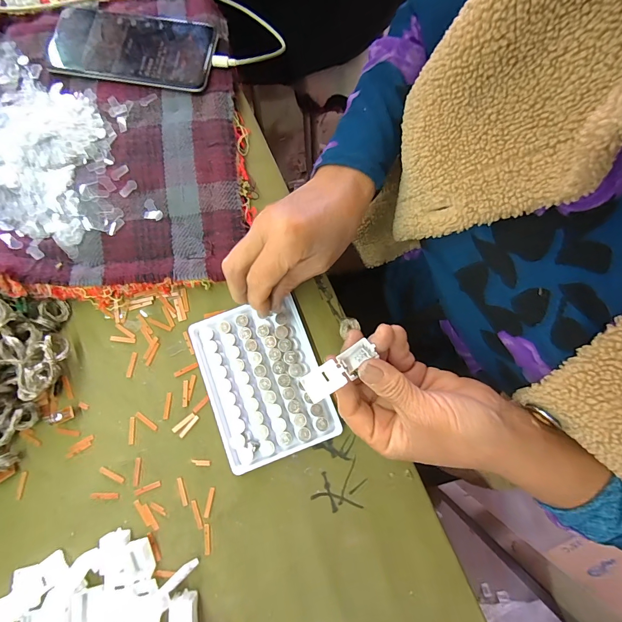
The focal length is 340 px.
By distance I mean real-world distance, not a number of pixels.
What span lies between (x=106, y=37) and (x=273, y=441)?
0.423m

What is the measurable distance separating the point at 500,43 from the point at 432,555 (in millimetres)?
345

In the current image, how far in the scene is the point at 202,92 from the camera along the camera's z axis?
33.0cm

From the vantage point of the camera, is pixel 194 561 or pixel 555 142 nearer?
pixel 555 142

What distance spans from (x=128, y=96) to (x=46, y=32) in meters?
0.123

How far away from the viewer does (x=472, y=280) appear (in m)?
0.267

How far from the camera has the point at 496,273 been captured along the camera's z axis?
0.804 ft

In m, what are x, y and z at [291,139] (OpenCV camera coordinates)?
(-0.069, -0.599, 1.179)

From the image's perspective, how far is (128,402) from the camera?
28.7 cm

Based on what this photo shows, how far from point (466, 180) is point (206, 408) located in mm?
266

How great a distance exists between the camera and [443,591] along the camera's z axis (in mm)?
252

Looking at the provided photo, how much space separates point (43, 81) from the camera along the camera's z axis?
0.337m

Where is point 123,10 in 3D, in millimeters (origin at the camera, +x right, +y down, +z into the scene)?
(-195, -313, 351)

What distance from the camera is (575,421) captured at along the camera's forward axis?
0.695 feet

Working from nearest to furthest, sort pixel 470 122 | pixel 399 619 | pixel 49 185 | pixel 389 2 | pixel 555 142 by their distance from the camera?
1. pixel 555 142
2. pixel 470 122
3. pixel 399 619
4. pixel 49 185
5. pixel 389 2

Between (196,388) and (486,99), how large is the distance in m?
0.298

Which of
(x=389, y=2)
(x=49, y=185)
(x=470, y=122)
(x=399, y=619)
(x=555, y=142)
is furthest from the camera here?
(x=389, y=2)

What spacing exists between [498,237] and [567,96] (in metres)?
0.085

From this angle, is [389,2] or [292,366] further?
[389,2]

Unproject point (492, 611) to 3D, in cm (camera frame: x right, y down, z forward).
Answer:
(44.9, 74.4, 83.4)

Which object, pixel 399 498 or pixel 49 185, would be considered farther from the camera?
pixel 49 185

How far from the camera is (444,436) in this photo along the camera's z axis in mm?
216

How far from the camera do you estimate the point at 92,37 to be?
0.337 metres
